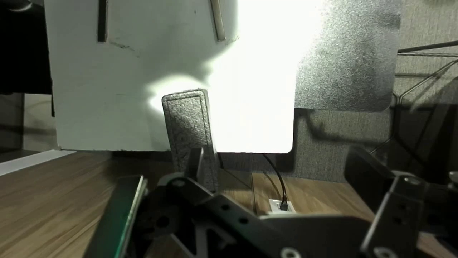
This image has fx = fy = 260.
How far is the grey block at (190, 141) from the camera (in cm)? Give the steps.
True size ≈ 5.0 cm
Edges: (170, 145), (211, 139)
Size in the image = √((211 − 170)² + (145 − 139)²) = 41 px
Distance = focal length × true size ÷ size in the image = 260 × 5.0 ÷ 41 = 31.7 cm
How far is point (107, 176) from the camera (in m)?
1.08
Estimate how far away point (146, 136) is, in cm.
33.4
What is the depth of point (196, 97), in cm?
29.9
